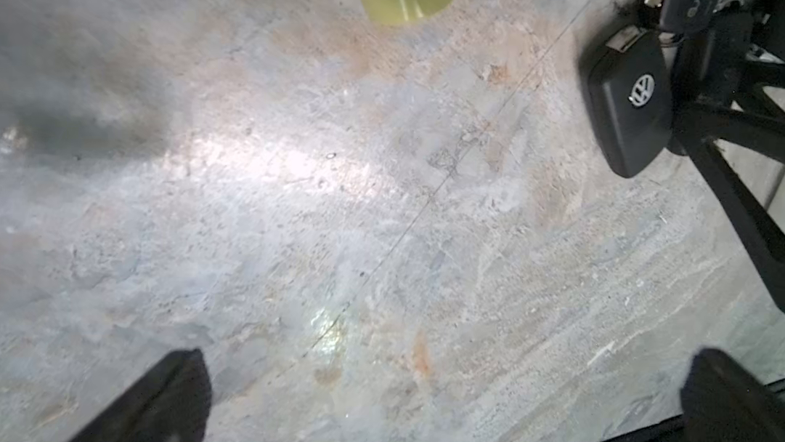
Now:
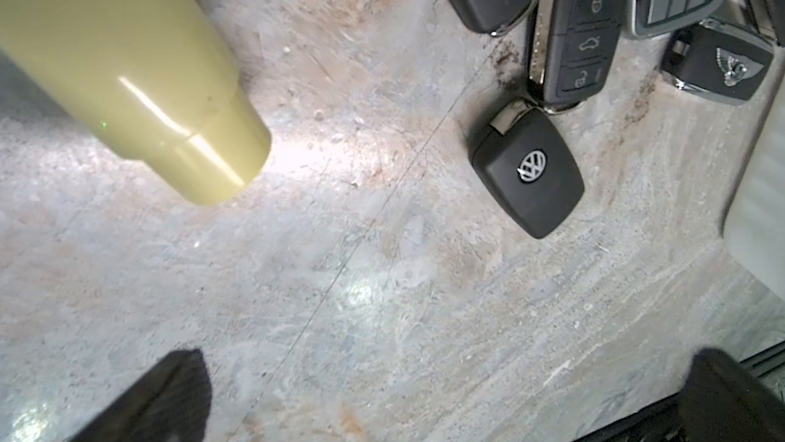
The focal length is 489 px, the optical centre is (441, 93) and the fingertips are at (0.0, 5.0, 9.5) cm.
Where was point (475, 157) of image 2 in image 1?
[590, 74]
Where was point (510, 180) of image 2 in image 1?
[621, 101]
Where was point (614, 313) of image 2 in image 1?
[659, 298]
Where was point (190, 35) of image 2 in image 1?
out of view
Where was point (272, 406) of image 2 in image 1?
[360, 315]
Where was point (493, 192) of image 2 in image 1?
[596, 117]
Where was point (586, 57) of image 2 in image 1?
out of view
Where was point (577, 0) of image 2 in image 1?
out of view
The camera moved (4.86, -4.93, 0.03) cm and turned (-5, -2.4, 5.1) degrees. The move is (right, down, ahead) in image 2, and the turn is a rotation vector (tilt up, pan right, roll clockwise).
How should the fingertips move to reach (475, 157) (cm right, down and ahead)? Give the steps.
In image 1: (590, 74)
Lens distortion: small
With the camera's turn undone = (590, 74) rotated by (5, 2.4, -5.1) degrees = (610, 16)
Parallax in y = 16 − 157 = -141 px
Pixels from centre = 16 − 93 = -77 px
Depth = (focal length × move down − pixels from centre × move ahead) ÷ parallax = (489 × (-4.93) − (-77) × 0.03) ÷ (-141) = (-2410.77 − (-2.31)) ÷ (-141) = -2408.46 ÷ (-141) = 17.1 cm
Right of the camera = (x − centre x) × depth ÷ focal length = (475 − 441) × 17.1 ÷ 489 = 1.2 cm
Down from the camera = (y − centre y) × depth ÷ focal length = (157 − 93) × 17.1 ÷ 489 = 2.2 cm
From the fingertips = (right, down, depth) − fingertips = (1.2, 2.2, 17.1) − (0.0, 5.0, 9.5) = (1.2, -2.8, 7.6) cm
Between the fingers? no
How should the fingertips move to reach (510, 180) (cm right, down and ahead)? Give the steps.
In image 1: (621, 101)
Lens distortion: small
With the camera's turn undone = (621, 101) rotated by (5, 2.4, -5.1) degrees = (643, 41)
Parallax in y = 41 − 180 = -139 px
Pixels from centre = 41 − 93 = -52 px
Depth = (focal length × move down − pixels from centre × move ahead) ÷ parallax = (489 × (-4.93) − (-52) × 0.03) ÷ (-139) = (-2410.77 − (-1.56)) ÷ (-139) = -2409.21 ÷ (-139) = 17.3 cm
Right of the camera ≈ 2.4 cm
Down from the camera ≈ 2.9 cm
From the fingertips = (right, down, depth) − fingertips = (2.4, 2.9, 17.3) − (0.0, 5.0, 9.5) = (2.4, -2.1, 7.8) cm
Between the fingers? no
